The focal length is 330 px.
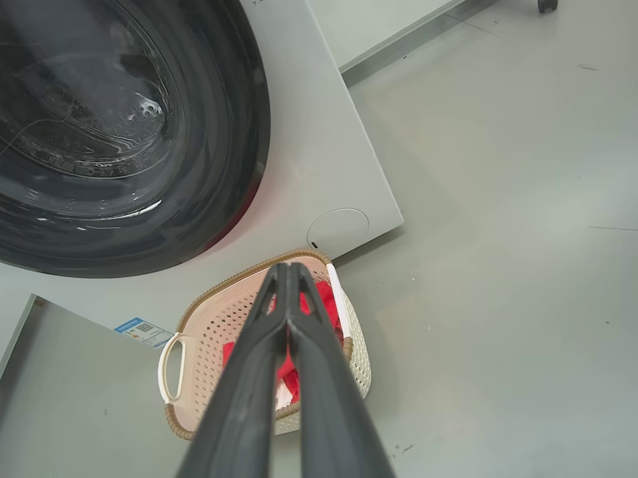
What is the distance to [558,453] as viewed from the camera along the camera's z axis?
332mm

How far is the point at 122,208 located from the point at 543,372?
593 mm

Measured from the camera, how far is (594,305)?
393 millimetres

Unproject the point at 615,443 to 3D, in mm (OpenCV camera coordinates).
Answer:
(302, 207, 318)

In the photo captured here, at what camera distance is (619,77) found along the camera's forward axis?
0.60 meters

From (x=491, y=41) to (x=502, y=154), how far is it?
45.1cm

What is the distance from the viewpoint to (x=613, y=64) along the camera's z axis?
0.63 metres

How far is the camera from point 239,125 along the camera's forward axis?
410 mm

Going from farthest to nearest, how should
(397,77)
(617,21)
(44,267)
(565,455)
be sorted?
(397,77)
(617,21)
(44,267)
(565,455)

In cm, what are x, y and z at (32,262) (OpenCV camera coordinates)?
(-42.8, 3.4, 46.0)

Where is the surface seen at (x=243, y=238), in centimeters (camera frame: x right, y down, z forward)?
(-12.4, -0.1, 53.9)

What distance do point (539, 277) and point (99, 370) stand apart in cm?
103.3

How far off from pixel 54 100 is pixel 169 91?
15.5 centimetres

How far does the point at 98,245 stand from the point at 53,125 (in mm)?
171

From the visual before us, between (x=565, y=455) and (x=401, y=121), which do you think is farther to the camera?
(x=401, y=121)

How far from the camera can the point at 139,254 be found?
0.48 m

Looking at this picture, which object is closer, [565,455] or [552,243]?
[565,455]

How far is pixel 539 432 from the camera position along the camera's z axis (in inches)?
13.75

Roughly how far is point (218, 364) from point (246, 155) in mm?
361

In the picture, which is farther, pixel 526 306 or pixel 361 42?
pixel 361 42

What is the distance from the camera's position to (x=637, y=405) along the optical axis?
12.78 inches

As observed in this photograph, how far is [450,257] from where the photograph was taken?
0.55 metres

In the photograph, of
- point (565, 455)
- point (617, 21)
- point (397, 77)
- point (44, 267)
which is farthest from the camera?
point (397, 77)
